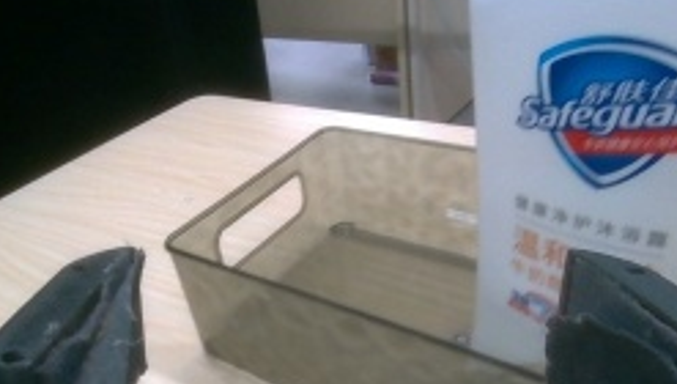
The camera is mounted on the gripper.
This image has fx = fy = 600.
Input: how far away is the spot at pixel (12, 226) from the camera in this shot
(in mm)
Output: 502mm.
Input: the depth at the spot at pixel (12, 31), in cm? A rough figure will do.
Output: 126cm.
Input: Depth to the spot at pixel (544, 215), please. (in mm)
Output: 188mm.
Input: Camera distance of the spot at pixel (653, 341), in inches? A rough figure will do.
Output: 3in.
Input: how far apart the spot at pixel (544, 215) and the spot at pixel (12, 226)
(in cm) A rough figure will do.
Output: 47cm.
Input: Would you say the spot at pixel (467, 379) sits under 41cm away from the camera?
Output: Yes.
